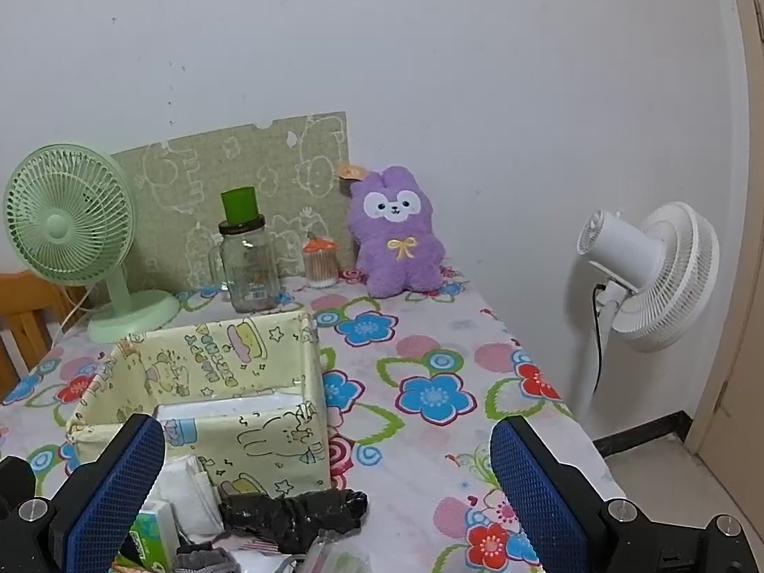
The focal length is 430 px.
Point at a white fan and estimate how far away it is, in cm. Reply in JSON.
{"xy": [664, 265], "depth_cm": 56.8}
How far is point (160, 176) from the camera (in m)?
0.71
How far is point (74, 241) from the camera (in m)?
0.52
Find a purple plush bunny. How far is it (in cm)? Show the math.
Pixel: (400, 255)
Opposite edges: (357, 240), (431, 224)
Size in the image = √((431 − 357)² + (240 − 224)²) = 76 px
Physical size ≈ 11.9 cm
Distance from the camera = focal length × physical size ÷ size in the image = 430 × 11.9 ÷ 76 = 67.3 cm
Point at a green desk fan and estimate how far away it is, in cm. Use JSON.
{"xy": [68, 199], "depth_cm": 49.0}
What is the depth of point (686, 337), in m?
0.90
